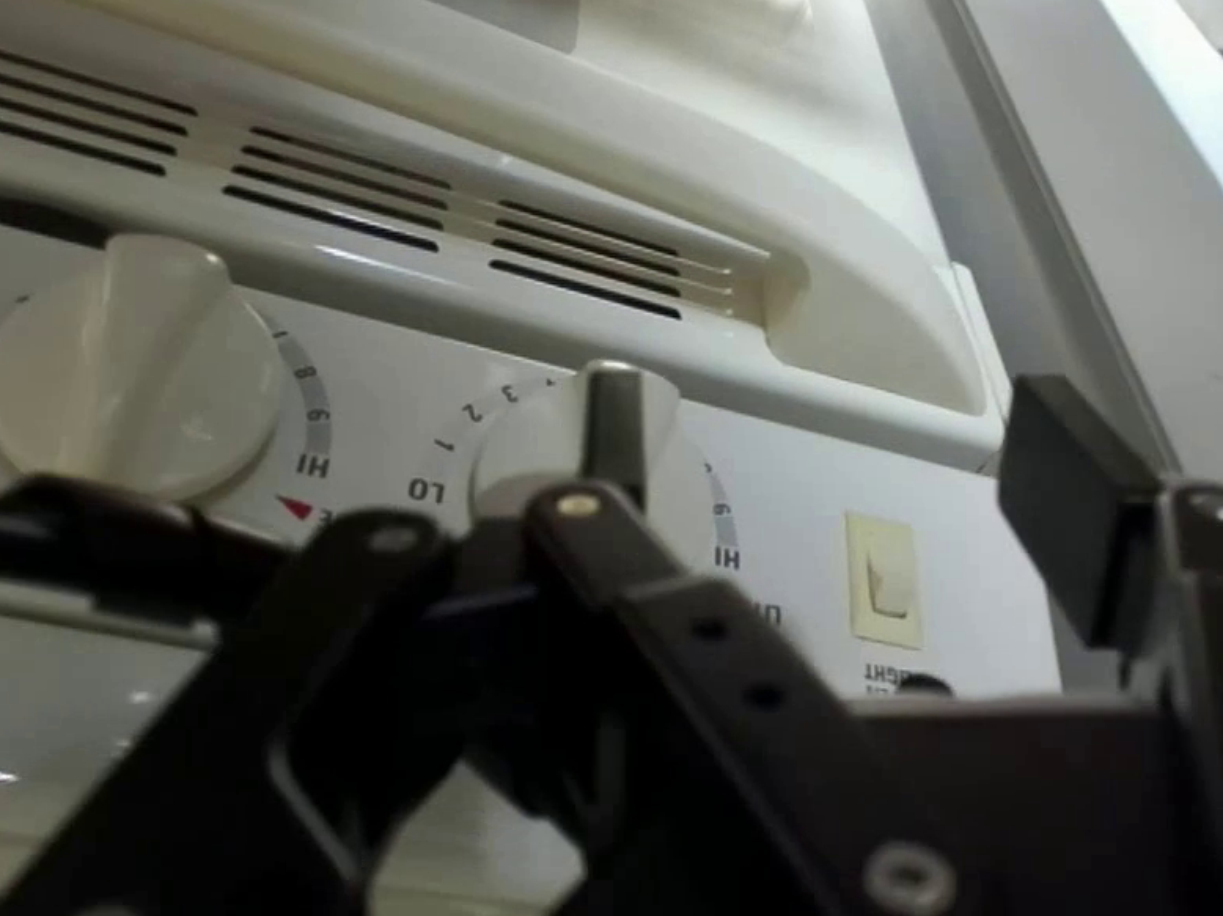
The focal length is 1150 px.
Is the round knob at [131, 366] narrow enough to fit between fingers with a 10 centimetres opening? Answer: Yes
Horizontally speaking, does the round knob need to move left or right to be in the middle of the image? Answer: Right
